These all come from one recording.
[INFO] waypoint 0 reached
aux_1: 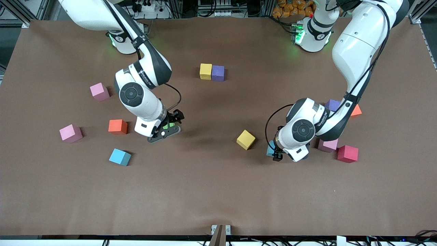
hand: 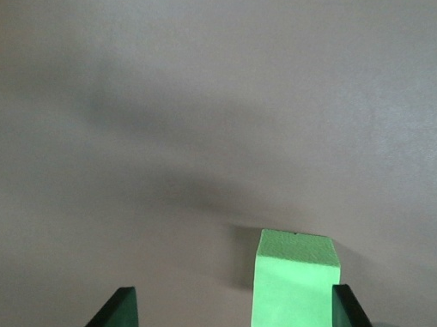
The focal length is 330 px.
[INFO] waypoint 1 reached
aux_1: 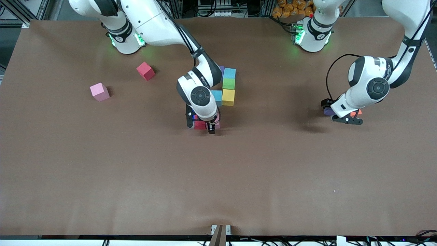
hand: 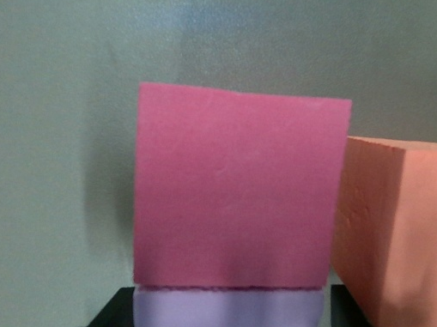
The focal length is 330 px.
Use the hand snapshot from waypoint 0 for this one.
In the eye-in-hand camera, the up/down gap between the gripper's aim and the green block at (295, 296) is 4 cm down.
